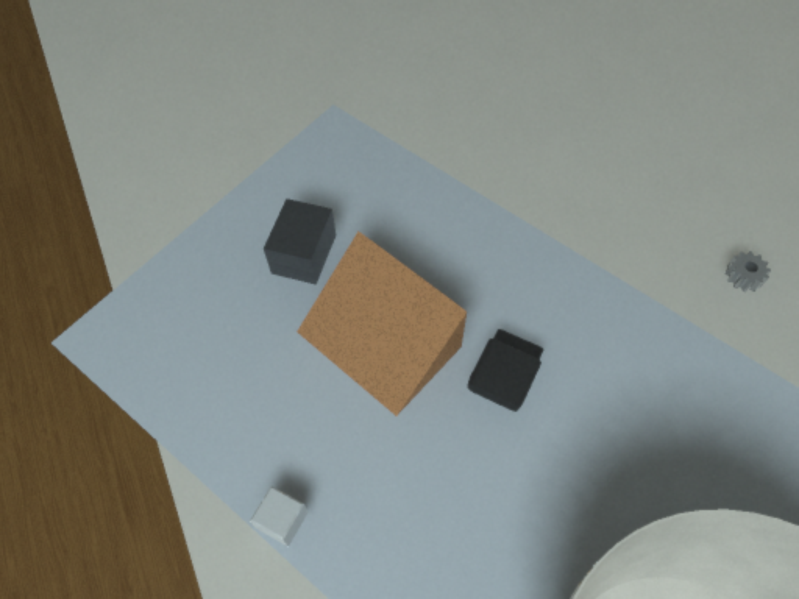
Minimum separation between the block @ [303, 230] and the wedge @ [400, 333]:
0.017 meters
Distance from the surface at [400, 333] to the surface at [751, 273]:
0.258 meters
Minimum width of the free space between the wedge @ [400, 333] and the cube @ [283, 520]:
0.082 meters
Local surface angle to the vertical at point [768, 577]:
11°
